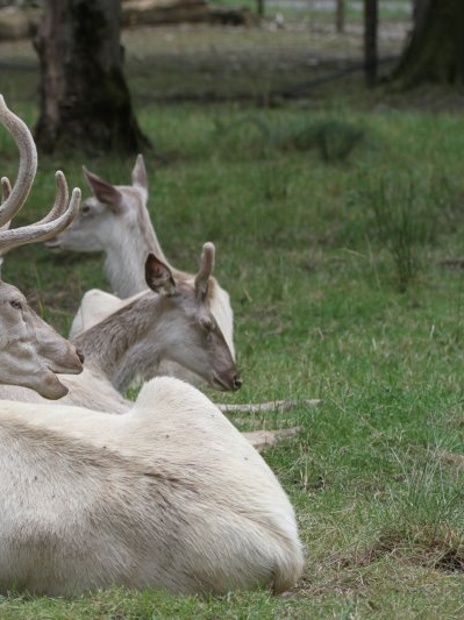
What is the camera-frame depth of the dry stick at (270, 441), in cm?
1204.7
